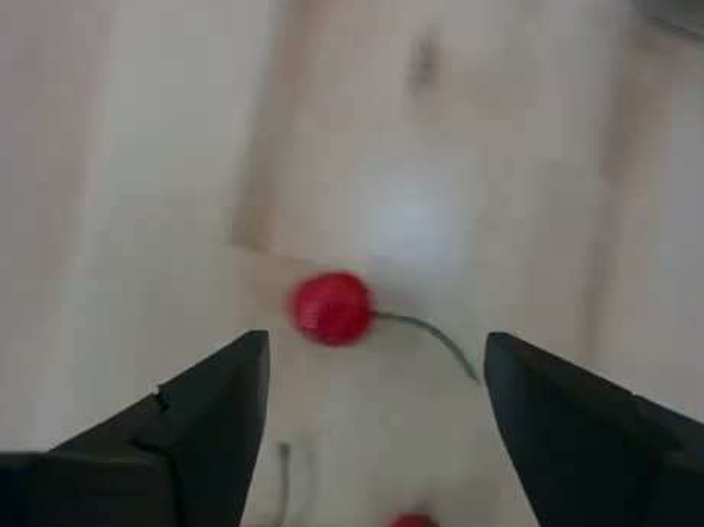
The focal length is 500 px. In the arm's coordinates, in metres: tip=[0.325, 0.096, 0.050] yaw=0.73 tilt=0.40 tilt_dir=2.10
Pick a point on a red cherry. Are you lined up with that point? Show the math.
Red cherry: at (335, 306)
Going straight down, the gripper lands at: (362, 338)
Gap right in the picture ≈ -0.007 m
Gap up in the picture ≈ 0.009 m
Picture right, in the arm's axes = (cos(yaw), sin(yaw)) = (cos(0.73), sin(0.73)) = (0.745, 0.667)
Picture up, in the arm's axes = (-sin(yaw), cos(yaw)) = (-0.667, 0.745)
Move = gap right × picture right + gap up × picture up = -0.007 × (0.745, 0.667) + 0.009 × (-0.667, 0.745) = (-0.011, 0.002) m
New position = tip + move = (0.325, 0.096) + (-0.011, 0.002) = (0.314, 0.098) m
Distance to move = √((-0.011)² + 0.002²) = 0.011 m
Lined up (within 0.02 m)? 0.011 < 0.02, so yes
